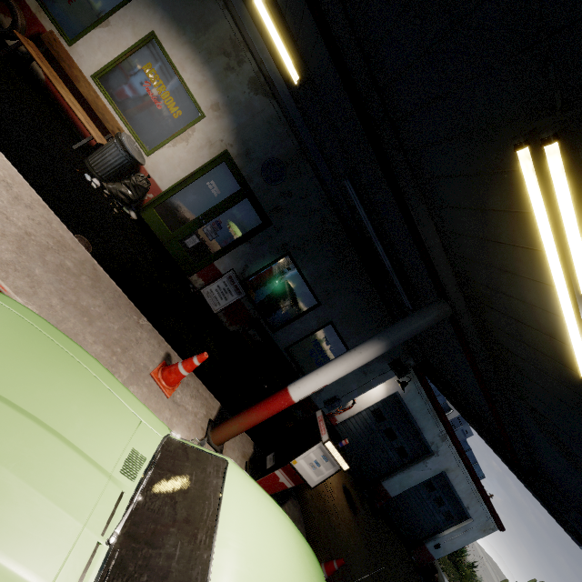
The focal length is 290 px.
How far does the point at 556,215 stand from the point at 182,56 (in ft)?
23.4

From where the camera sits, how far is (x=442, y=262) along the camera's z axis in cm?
368

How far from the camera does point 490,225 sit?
8.50 feet

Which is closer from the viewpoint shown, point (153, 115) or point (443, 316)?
point (443, 316)

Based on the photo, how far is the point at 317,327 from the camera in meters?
8.15

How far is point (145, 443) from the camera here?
2193mm

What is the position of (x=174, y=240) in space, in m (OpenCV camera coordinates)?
(-2.87, -1.24, 7.14)

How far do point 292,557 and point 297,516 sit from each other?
383 cm

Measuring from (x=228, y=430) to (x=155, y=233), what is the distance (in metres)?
5.03

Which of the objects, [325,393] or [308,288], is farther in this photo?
[325,393]

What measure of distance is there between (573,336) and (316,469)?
365 centimetres

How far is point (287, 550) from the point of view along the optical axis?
2.22 m

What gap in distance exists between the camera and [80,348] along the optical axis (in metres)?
2.18

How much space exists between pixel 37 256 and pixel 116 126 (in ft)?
13.9

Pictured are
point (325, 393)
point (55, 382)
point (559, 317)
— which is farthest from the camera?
point (325, 393)

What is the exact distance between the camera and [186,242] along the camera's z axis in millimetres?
7203

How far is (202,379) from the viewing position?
5.38 metres

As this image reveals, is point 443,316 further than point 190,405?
No

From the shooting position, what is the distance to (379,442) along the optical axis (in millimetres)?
11086

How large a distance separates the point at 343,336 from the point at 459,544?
12832mm

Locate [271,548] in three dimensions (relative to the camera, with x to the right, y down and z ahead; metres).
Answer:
(-0.14, 1.83, 2.06)

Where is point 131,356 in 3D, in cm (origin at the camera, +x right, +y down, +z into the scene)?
(-205, 85, 374)

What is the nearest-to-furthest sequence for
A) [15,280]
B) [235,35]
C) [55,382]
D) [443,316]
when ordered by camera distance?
[55,382]
[15,280]
[443,316]
[235,35]
